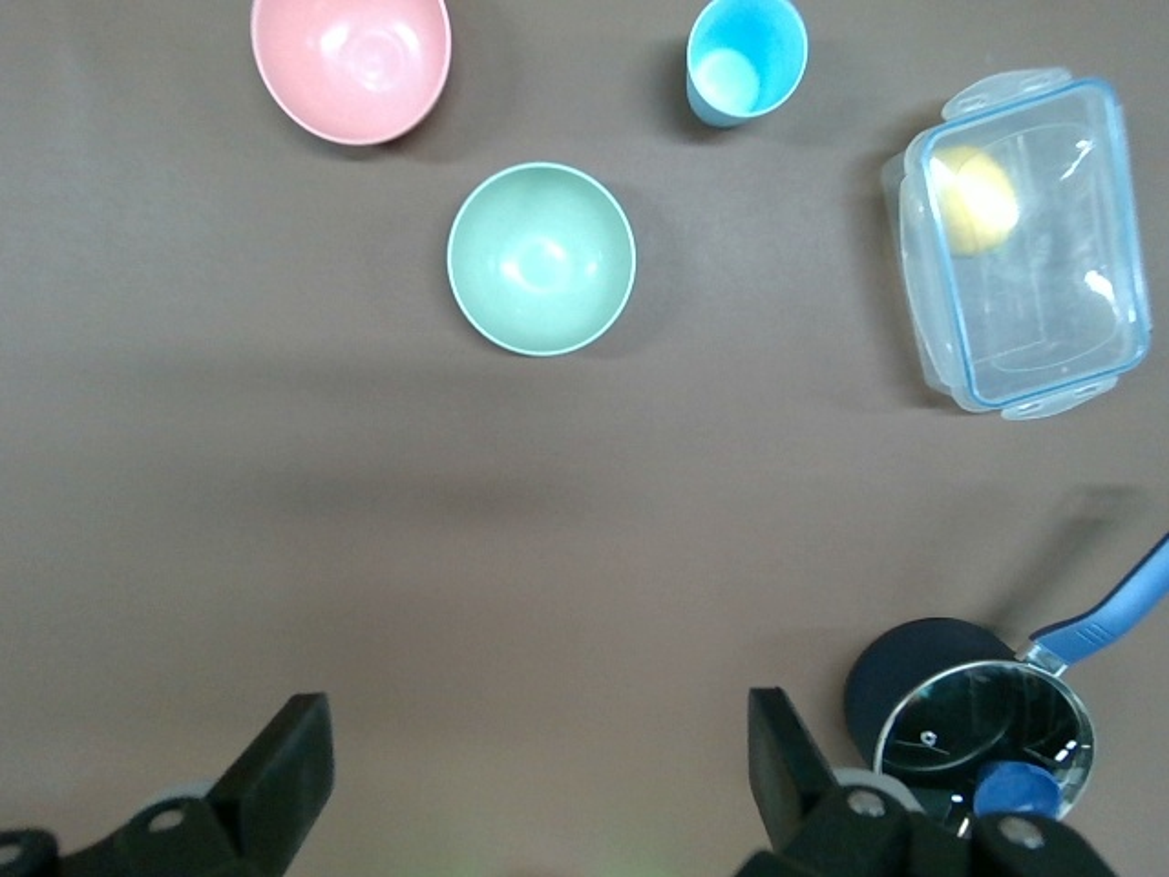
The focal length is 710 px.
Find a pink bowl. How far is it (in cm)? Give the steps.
Location: (355, 68)
Edge pixels: (260, 72), (446, 72)
Size in pixels = 446 - 260 = 186 px
Real size ≈ 12.9 cm
Distance = focal length * real size / size in pixels = 710 * 12.9 / 186 = 49.2 cm
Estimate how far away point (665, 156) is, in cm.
53.8
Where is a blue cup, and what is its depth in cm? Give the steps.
Location: (749, 44)
Edge pixels: (687, 63), (806, 63)
Size in pixels = 806 - 687 = 119 px
Real size ≈ 8.6 cm
Distance = focal length * real size / size in pixels = 710 * 8.6 / 119 = 51.3 cm
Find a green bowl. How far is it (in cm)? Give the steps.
Location: (541, 254)
Edge pixels: (541, 163), (541, 355)
Size in pixels = 355 - 163 = 192 px
Real size ≈ 13.7 cm
Distance = focal length * real size / size in pixels = 710 * 13.7 / 192 = 50.7 cm
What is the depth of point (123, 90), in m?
0.532
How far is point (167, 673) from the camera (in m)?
0.638
